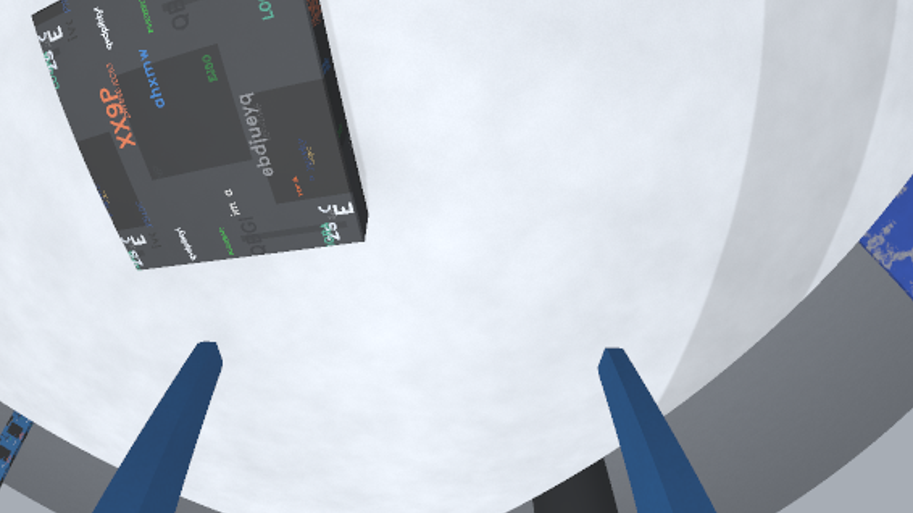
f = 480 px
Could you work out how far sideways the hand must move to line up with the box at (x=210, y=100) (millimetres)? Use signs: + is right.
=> -73
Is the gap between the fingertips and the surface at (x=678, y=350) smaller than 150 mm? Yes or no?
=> No.
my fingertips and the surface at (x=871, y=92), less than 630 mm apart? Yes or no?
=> Yes.
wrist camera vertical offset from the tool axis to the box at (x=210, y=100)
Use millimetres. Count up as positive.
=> 36
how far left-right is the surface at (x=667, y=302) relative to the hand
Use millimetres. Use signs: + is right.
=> 144
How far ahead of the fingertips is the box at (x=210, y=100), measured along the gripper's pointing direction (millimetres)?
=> 85
